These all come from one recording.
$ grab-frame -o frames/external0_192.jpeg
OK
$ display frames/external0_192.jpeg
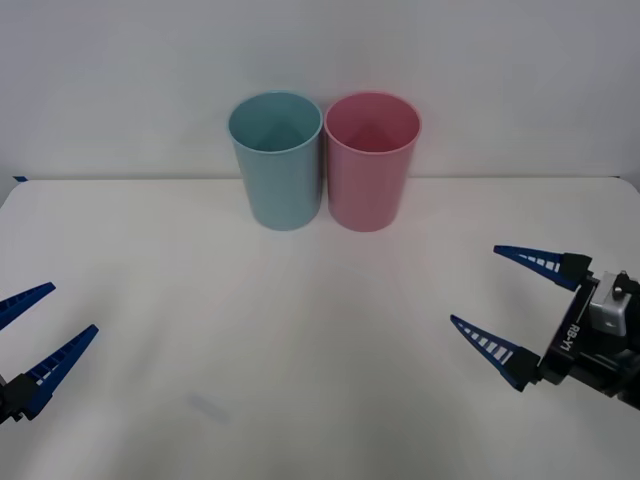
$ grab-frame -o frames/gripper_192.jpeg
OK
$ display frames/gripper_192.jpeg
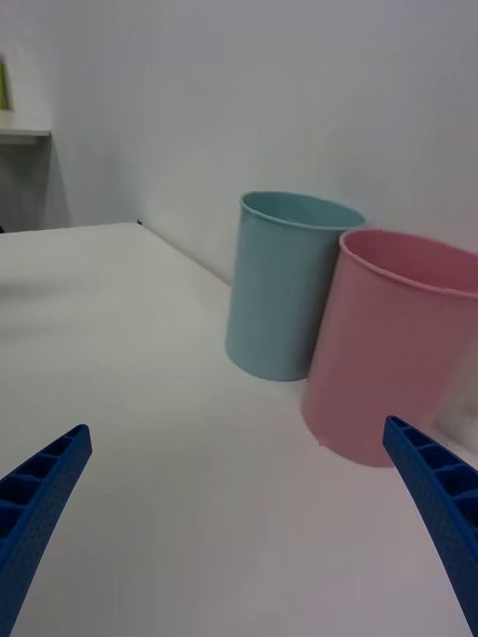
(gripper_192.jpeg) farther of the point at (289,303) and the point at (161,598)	the point at (289,303)
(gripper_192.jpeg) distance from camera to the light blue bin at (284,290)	47.6 centimetres
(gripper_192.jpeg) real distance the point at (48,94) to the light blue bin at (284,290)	127.4 centimetres
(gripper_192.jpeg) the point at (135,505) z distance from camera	35.6 centimetres
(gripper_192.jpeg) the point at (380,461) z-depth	42.8 centimetres
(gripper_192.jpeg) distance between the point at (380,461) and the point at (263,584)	19.0 centimetres
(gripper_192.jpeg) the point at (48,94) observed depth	128.2 centimetres
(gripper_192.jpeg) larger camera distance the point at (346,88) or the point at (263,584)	the point at (346,88)
